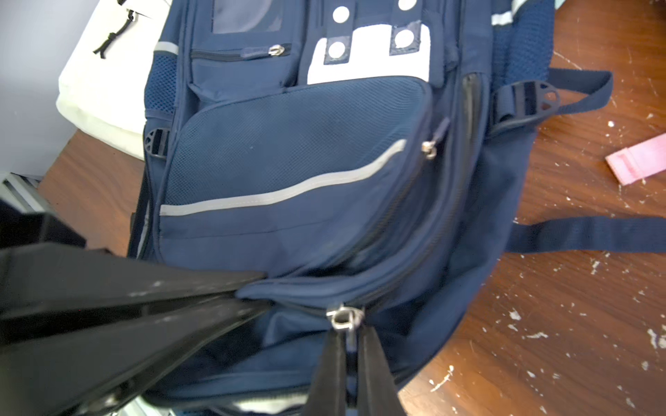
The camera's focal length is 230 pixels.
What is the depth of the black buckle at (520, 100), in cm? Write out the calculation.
Physical size: about 2.5 cm
Edges: (516, 83), (527, 125)
Size in pixels = sqrt((527 - 516)^2 + (125 - 83)^2) = 43 px
Depth = focal length * physical size / size in pixels = 230 * 2.5 / 43 = 13.4 cm
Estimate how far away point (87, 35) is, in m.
0.41
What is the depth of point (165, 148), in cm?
20.6
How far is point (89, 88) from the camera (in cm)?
38.2
